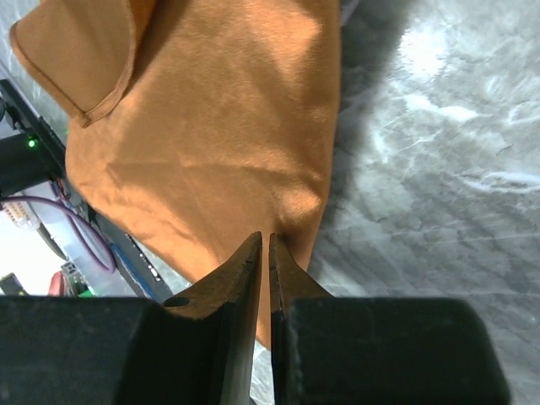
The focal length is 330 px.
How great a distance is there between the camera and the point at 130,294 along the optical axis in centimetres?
47.1

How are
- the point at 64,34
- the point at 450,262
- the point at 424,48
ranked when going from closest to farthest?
the point at 424,48 < the point at 450,262 < the point at 64,34

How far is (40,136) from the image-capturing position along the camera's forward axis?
0.38 m

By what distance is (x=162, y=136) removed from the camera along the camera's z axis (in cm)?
18.9

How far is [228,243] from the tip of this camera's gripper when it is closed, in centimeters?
5.1

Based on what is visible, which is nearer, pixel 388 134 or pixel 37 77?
pixel 388 134

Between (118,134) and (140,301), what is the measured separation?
20.9 cm

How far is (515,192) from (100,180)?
0.28 metres

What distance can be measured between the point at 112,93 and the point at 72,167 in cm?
12.4

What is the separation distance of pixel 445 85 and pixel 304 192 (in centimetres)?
6.3

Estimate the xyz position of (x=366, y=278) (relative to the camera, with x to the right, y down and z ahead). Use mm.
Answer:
(37, 32, 137)

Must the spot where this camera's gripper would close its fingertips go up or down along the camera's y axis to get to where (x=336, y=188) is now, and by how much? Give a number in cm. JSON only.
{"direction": "up", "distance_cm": 2.3}

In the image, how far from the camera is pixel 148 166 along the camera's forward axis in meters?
0.22

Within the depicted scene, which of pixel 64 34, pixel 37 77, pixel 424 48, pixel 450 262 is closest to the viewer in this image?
pixel 424 48

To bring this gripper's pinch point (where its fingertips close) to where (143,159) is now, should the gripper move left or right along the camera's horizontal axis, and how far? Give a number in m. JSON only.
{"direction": "left", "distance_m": 0.082}

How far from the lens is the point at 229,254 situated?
11.5cm

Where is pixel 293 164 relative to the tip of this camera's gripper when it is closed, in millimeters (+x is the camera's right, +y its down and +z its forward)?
(12, -33, -20)

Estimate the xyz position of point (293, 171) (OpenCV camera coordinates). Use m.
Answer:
(0.007, -0.011, 0.131)

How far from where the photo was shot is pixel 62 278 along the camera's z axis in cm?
89.6

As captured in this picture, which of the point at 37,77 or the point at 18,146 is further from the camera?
the point at 18,146

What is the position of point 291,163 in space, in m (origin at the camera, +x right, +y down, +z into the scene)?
(0.006, -0.015, 0.130)

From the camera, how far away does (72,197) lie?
16.19 inches

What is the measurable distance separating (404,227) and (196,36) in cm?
10.9

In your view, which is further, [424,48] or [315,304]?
[424,48]

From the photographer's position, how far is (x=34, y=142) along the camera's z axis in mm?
381

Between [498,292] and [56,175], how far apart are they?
0.46 metres

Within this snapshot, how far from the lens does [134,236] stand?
0.895ft
